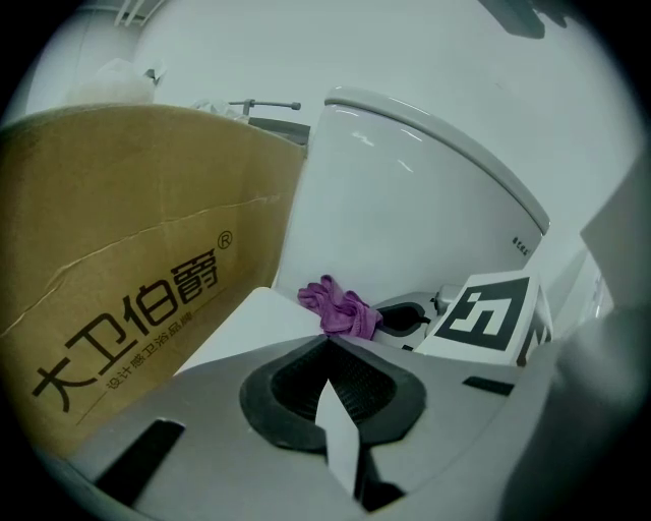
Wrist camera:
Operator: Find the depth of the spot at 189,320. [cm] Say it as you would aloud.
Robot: twenty-one centimetres
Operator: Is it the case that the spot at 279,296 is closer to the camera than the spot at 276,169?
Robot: yes
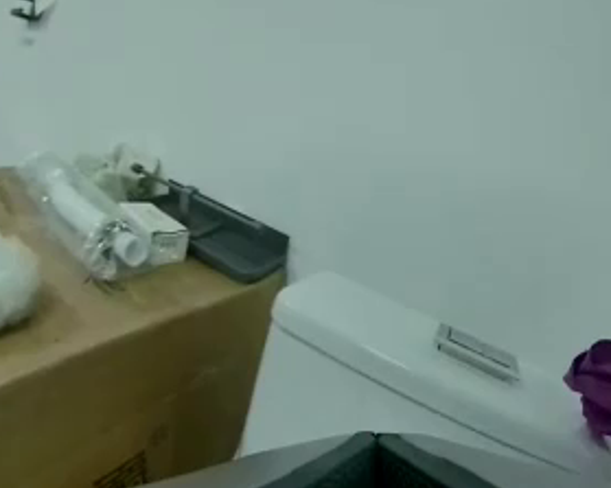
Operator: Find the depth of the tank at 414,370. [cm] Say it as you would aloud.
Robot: twenty-five centimetres
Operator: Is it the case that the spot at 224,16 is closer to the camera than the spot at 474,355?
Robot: no
